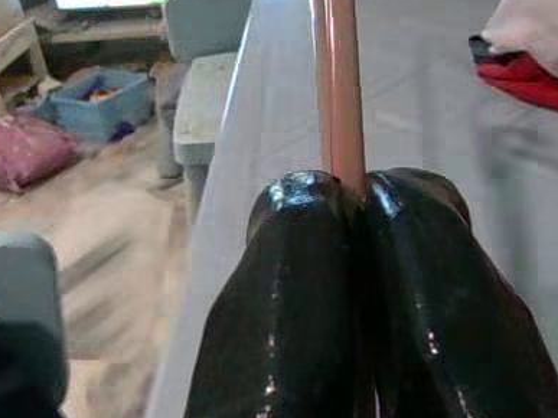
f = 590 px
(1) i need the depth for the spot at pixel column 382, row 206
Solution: 0.083m.
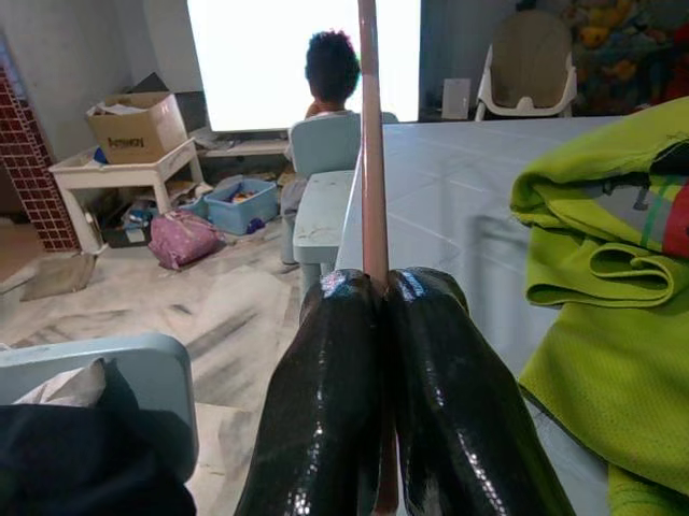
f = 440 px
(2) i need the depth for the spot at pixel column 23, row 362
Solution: 0.401m.
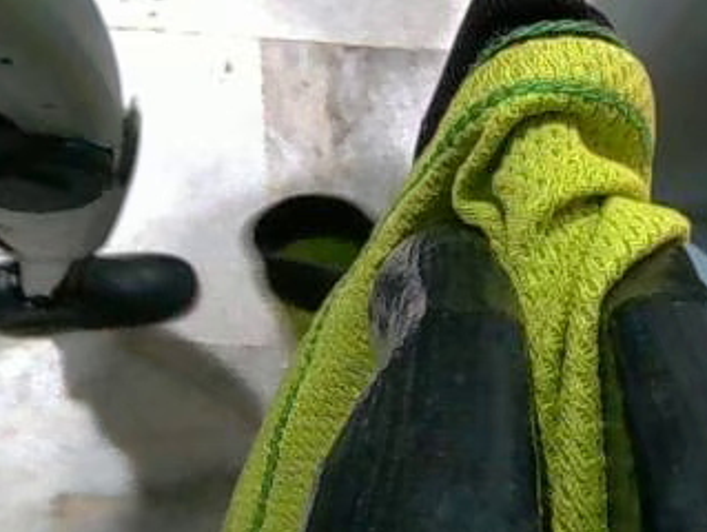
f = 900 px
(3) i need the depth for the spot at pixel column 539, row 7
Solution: 0.100m.
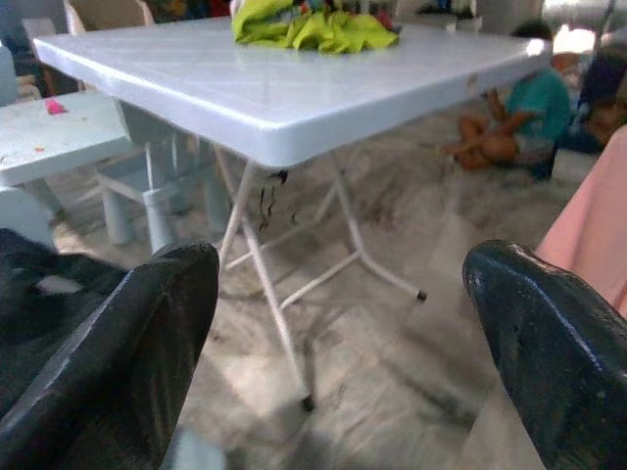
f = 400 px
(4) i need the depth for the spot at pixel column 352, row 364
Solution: 1.069m.
